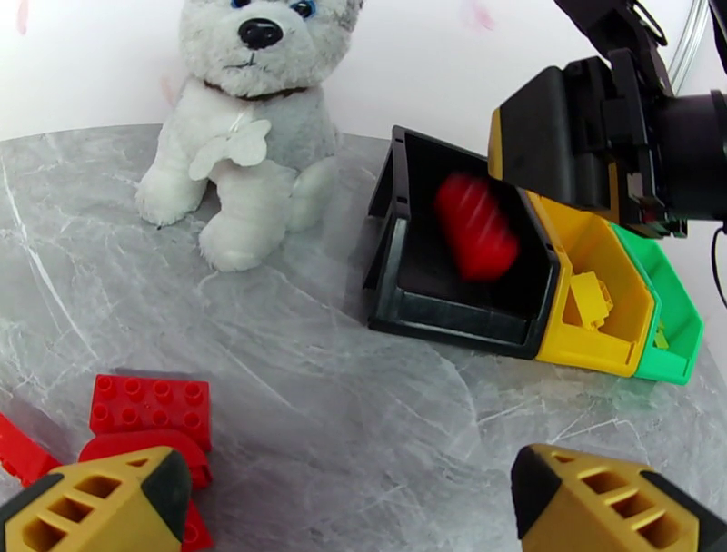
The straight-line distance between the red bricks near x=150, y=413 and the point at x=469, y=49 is 20 in.
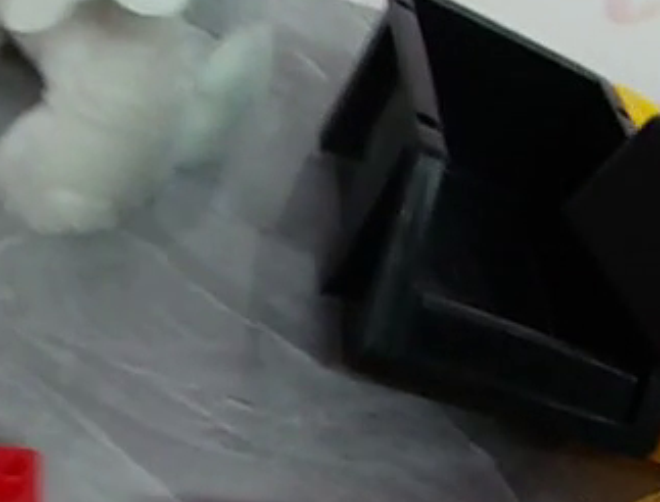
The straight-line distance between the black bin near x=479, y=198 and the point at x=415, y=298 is 6 in.
